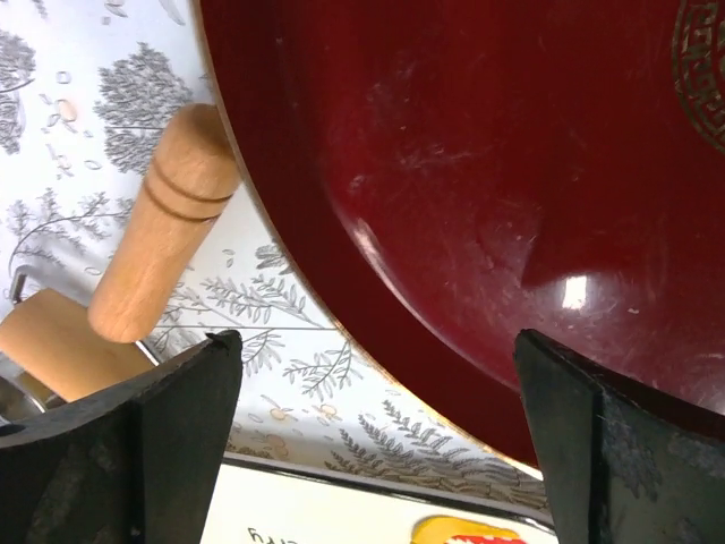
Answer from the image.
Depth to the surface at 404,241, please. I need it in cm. 16.2
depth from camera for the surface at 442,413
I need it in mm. 157
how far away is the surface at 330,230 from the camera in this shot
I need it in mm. 159
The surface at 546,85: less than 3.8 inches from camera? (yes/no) No.
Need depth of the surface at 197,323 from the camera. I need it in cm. 24.1
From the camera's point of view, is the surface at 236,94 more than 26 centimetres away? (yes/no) No.
